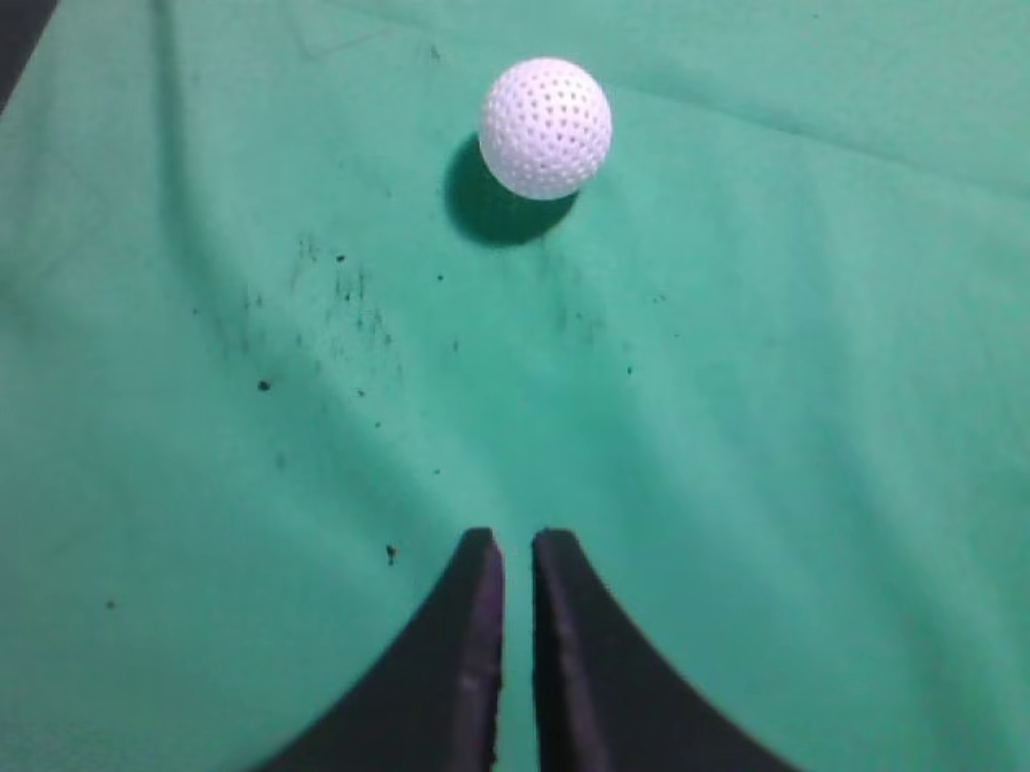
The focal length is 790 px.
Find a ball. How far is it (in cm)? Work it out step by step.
Pixel: (544, 124)
Edge pixels: (545, 58), (545, 200)
Size in the image = 200 - 58 = 142 px
Actual size ≈ 4.1 cm
Distance from the camera = focal length · actual size / size in the image = 790 · 4.1 / 142 = 22.8 cm
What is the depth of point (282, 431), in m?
0.252
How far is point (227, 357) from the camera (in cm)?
25.5
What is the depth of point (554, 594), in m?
0.095
